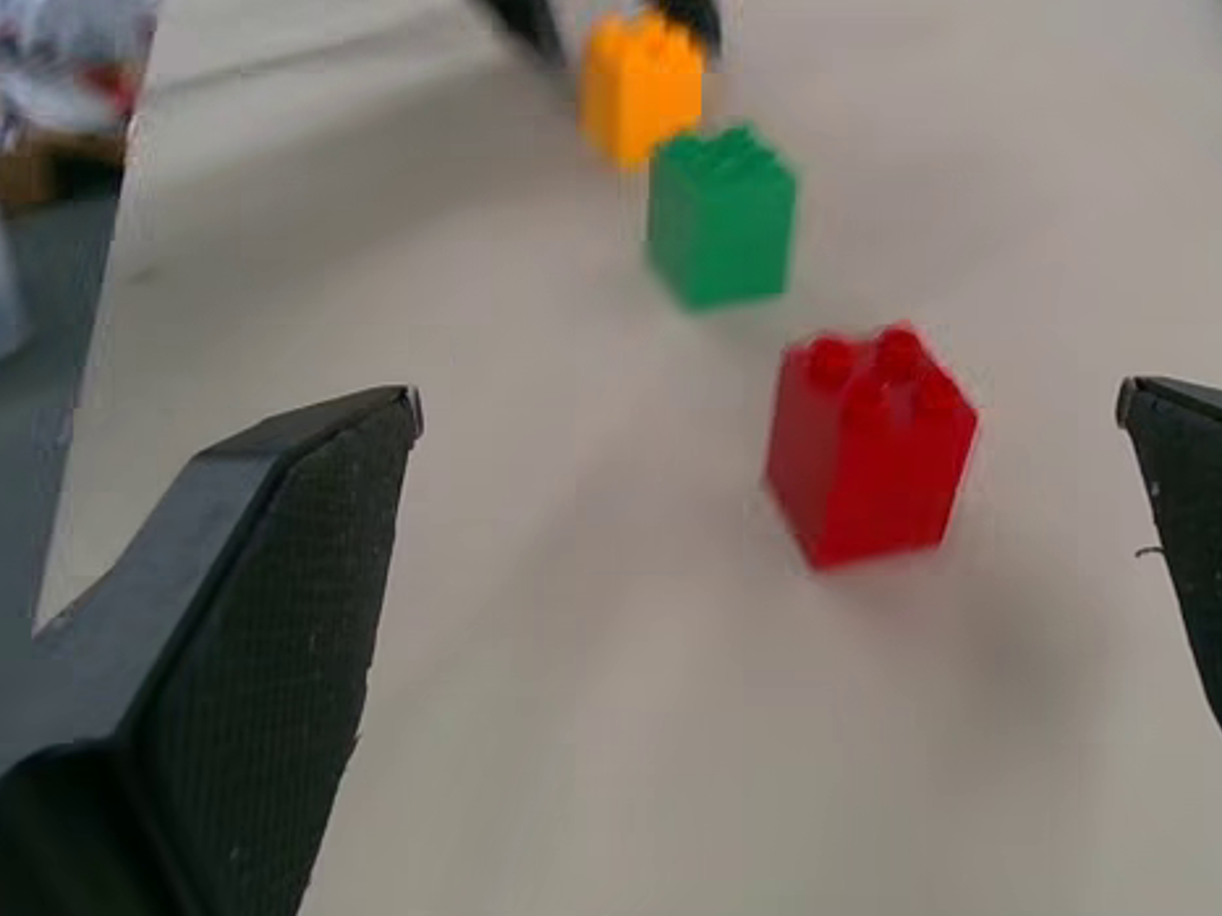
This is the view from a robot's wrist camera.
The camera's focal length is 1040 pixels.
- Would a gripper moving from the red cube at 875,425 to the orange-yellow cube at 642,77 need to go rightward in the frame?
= no
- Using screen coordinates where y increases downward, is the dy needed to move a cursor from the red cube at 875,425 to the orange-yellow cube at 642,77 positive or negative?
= negative
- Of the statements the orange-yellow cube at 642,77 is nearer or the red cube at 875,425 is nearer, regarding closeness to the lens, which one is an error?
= the orange-yellow cube is nearer
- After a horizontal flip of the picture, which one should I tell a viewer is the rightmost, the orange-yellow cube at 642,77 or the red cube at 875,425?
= the orange-yellow cube
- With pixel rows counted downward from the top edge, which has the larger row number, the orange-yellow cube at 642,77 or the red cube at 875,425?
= the red cube
